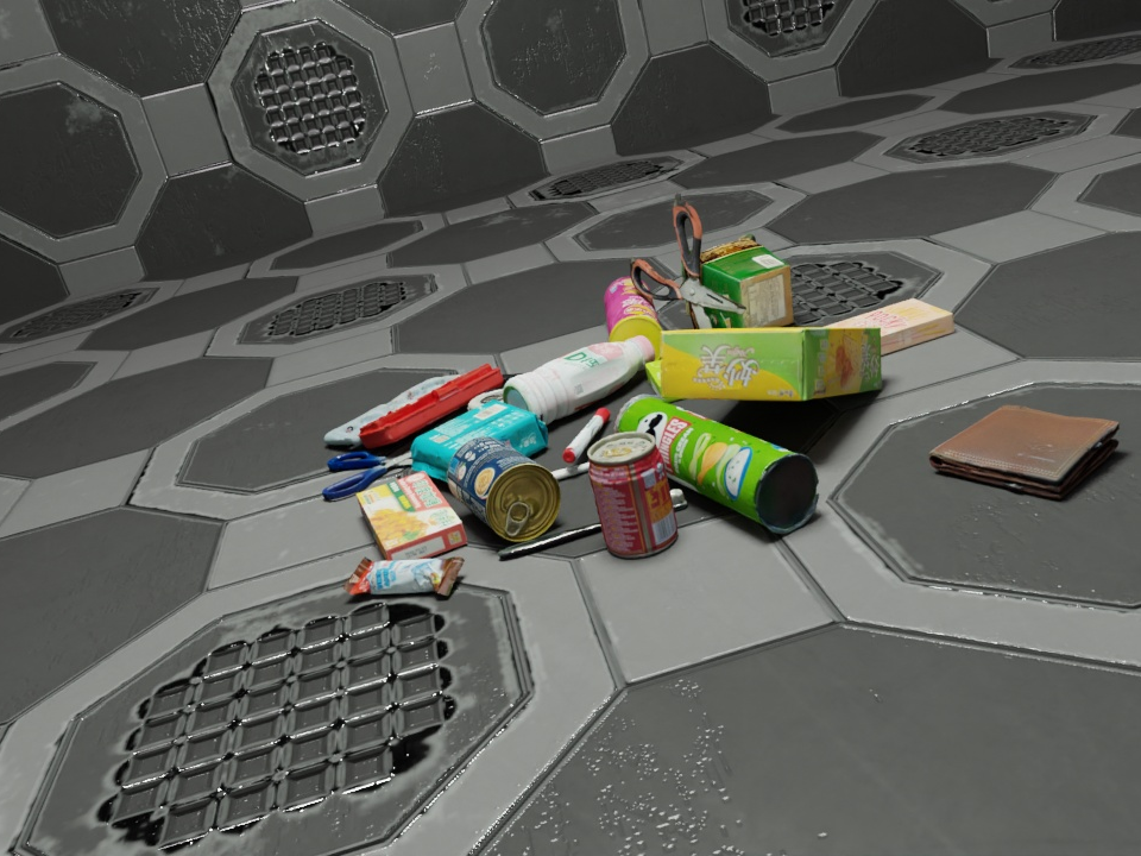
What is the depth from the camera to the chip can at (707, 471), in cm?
101.1
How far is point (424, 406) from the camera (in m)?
1.365
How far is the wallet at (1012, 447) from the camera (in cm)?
93.7
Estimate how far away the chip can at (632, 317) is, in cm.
145.9
